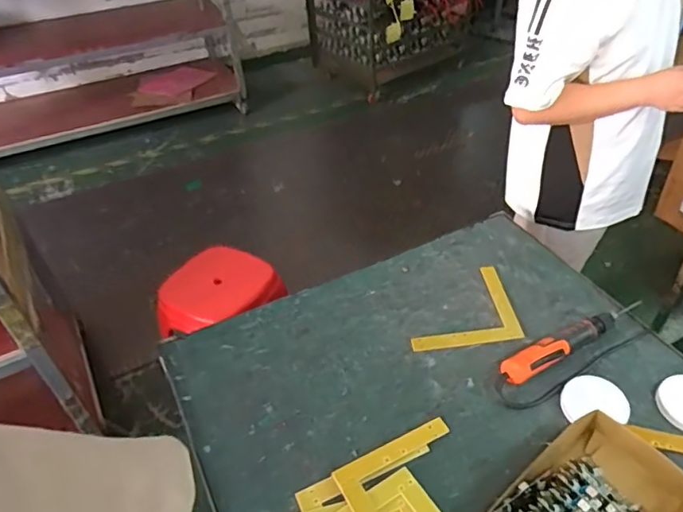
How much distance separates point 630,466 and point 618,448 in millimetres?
28

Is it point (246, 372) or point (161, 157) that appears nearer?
point (246, 372)

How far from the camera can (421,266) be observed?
106.7cm

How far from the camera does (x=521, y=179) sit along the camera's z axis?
1.277 metres

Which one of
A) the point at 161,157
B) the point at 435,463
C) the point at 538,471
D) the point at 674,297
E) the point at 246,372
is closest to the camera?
the point at 538,471

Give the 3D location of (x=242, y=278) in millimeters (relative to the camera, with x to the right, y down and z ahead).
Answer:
(-260, 60, 1471)

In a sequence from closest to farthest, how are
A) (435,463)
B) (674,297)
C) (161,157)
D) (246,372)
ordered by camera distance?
1. (435,463)
2. (246,372)
3. (674,297)
4. (161,157)

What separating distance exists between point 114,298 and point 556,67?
1.800m

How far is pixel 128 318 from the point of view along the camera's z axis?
85.36 inches

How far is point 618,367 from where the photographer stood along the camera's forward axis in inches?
33.43

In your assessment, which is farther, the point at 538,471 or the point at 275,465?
the point at 275,465

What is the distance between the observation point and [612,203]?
1146mm

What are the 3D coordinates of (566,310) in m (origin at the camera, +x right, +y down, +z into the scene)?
(0.401, 0.097, 0.946)

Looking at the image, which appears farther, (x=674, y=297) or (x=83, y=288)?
(x=83, y=288)

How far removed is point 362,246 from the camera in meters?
2.356

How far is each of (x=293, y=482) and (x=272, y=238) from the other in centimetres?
164.7

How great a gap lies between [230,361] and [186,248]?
4.178ft

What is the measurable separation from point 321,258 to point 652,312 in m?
1.281

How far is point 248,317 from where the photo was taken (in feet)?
3.253

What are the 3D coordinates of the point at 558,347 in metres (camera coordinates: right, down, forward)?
(0.347, 0.146, 0.849)

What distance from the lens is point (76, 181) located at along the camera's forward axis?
259.3 centimetres

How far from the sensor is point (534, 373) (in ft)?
2.733

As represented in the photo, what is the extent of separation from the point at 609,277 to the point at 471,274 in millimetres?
1103
